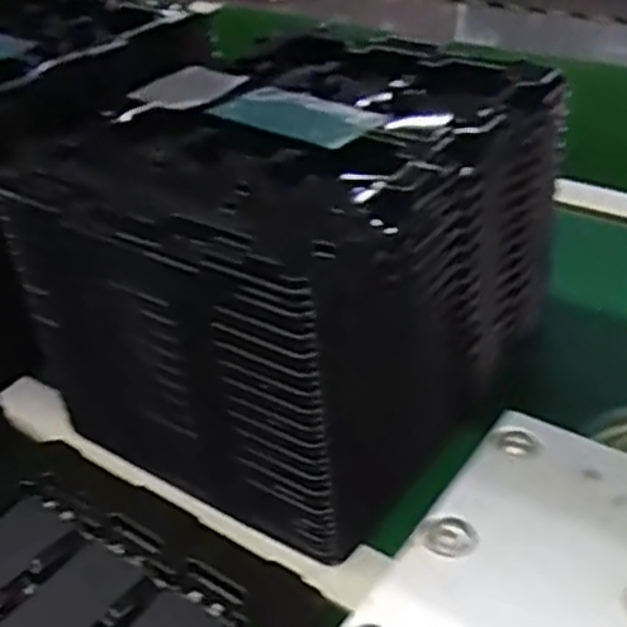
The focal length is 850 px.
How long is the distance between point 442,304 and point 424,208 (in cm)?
6.2

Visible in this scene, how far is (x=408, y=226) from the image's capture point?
0.430m

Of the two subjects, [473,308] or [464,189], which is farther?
[473,308]

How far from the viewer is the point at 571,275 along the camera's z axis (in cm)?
61.9

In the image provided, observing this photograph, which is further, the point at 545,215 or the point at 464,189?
the point at 545,215

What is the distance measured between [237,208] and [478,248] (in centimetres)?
15.0

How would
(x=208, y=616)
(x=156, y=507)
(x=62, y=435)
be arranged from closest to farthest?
(x=208, y=616), (x=156, y=507), (x=62, y=435)

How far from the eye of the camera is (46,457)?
20.41 inches

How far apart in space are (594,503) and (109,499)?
37.4cm

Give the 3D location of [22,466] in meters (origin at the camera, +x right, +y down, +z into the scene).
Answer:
(-0.175, 0.092, 0.511)

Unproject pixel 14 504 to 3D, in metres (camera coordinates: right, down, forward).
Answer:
(-0.174, 0.111, 0.493)

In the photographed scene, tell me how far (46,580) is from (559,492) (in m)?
0.350

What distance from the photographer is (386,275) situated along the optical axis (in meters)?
0.430

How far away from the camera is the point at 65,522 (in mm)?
480

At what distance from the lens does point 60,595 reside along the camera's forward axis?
1.425ft

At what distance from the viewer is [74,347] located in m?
0.516

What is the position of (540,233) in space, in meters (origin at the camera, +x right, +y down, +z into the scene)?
(0.149, -0.052, 0.558)

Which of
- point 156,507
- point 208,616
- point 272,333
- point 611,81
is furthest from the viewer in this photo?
point 611,81

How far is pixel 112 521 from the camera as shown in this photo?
0.476 metres

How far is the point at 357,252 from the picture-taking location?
0.414 meters

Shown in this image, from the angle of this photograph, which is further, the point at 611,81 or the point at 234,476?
the point at 611,81

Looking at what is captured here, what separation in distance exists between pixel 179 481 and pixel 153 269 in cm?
14.2

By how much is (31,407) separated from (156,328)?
0.478 feet
